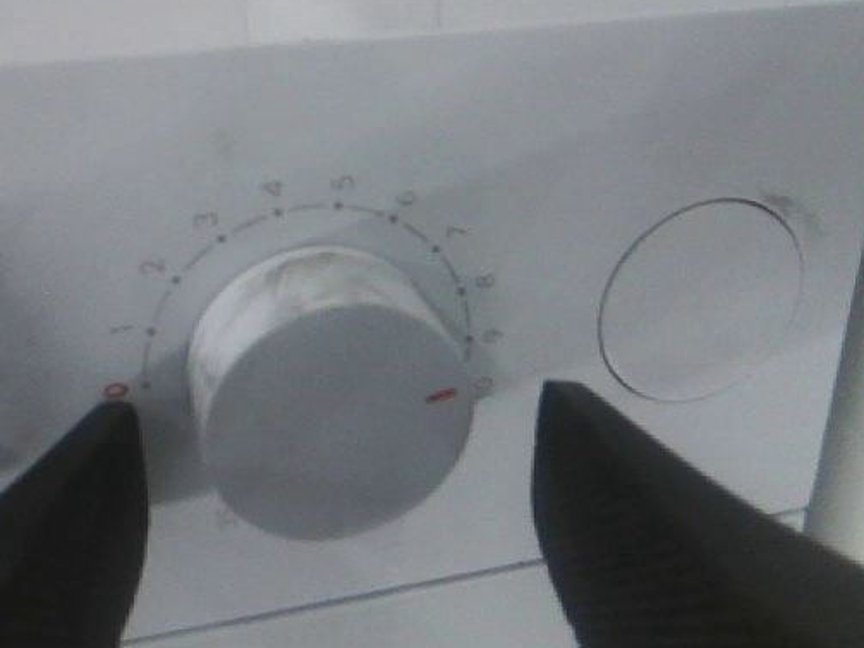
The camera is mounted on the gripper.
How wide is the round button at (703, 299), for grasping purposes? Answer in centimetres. It's about 3.5 centimetres across.
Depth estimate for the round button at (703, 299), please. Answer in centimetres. The depth is 13.4 centimetres.
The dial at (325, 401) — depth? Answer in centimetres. Somewhere near 11.0 centimetres.
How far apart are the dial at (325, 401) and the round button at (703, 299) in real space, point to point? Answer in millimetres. It's about 65 millimetres.
